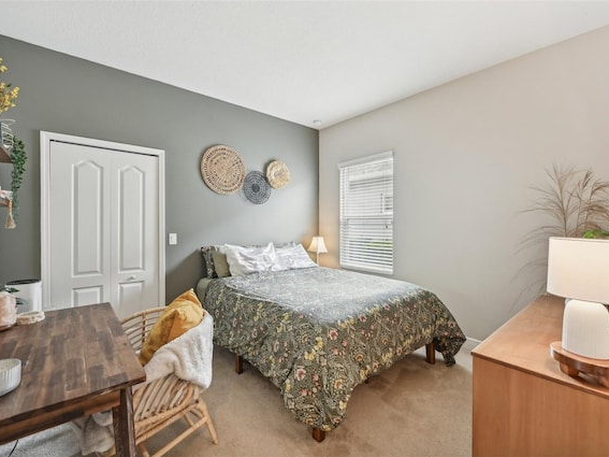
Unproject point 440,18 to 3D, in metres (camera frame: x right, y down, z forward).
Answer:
(0.97, -1.50, 2.05)

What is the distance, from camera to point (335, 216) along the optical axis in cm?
415

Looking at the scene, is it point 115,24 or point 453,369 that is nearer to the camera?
point 115,24

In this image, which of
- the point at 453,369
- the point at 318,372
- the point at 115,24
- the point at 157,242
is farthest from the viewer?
the point at 157,242

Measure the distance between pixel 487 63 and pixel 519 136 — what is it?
736 mm

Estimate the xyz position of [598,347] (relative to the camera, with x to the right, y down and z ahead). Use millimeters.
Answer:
(1071, 435, 1061)

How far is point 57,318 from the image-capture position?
1.52 metres

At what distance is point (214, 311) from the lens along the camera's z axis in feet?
8.60

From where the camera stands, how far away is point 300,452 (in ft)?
5.13

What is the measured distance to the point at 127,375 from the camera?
96 cm

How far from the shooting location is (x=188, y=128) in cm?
309

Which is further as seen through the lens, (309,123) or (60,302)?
(309,123)

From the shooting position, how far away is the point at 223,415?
6.05ft

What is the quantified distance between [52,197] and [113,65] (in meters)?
1.34

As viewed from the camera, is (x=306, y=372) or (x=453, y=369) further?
(x=453, y=369)

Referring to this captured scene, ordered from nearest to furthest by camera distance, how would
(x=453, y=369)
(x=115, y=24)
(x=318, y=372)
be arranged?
(x=318, y=372), (x=115, y=24), (x=453, y=369)

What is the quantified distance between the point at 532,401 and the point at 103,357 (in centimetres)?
166

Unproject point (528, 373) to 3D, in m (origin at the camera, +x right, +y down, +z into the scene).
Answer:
(0.85, 0.55, 1.09)

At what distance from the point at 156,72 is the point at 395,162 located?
8.98ft

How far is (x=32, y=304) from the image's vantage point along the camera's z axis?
1795 millimetres

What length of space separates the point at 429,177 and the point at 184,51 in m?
2.69

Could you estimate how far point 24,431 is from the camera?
784mm

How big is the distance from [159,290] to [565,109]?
399 cm
